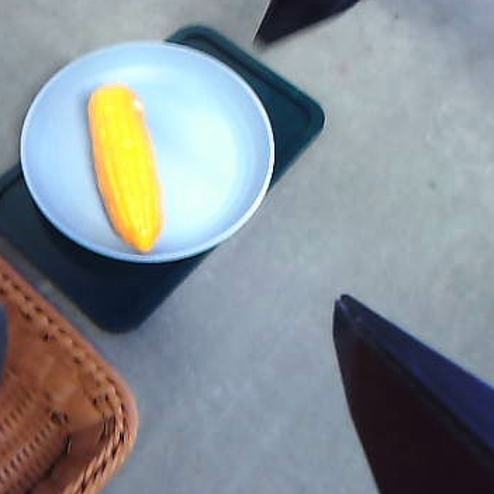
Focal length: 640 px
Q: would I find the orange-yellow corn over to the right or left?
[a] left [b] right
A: a
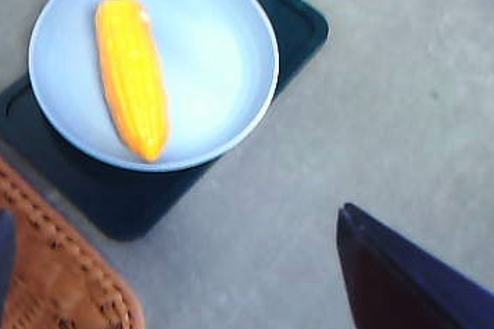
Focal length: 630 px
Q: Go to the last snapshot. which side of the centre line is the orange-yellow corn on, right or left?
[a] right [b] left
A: b
